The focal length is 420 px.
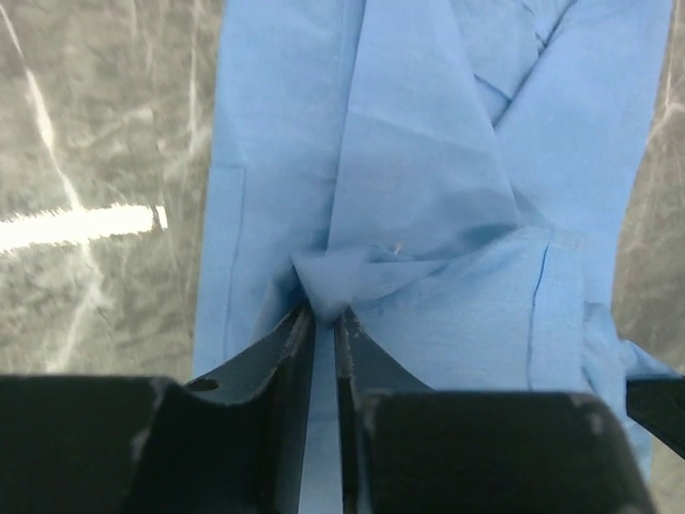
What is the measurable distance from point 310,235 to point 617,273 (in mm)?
231

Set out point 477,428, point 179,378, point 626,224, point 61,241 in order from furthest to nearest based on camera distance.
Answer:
point 626,224
point 179,378
point 61,241
point 477,428

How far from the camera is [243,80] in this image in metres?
0.20

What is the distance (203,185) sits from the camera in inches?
7.76

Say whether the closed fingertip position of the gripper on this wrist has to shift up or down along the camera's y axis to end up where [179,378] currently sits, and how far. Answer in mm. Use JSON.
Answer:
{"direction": "down", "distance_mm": 40}

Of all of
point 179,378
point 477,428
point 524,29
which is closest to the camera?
point 477,428

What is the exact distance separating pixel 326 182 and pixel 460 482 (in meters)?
0.18

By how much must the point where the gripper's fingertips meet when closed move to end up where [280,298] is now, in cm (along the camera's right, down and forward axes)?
(-2.2, 0.0, 4.5)

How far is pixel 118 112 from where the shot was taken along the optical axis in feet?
0.60

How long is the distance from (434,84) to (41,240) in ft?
0.64

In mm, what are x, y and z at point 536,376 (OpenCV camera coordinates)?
(105, 63, 224)

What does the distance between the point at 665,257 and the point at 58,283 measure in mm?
389

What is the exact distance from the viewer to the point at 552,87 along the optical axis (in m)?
0.24

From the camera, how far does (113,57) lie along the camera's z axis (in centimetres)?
17.9

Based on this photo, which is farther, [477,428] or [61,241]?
[61,241]

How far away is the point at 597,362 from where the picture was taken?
0.24m

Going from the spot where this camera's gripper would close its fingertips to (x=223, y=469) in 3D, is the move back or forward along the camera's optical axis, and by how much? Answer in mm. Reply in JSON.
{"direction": "back", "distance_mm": 94}

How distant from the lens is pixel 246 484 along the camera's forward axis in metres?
0.06

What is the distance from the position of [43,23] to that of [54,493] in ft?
0.68

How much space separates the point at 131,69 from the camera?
182 mm

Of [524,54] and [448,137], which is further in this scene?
[524,54]

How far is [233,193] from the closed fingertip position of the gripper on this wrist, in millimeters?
80

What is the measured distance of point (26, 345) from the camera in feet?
0.58

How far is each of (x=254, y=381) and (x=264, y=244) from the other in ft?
0.42

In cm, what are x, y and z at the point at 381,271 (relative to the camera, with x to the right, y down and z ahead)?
(1.9, 0.5, 19.5)

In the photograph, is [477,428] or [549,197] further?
[549,197]

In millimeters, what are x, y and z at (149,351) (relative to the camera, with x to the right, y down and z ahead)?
(-90, 43, 195)
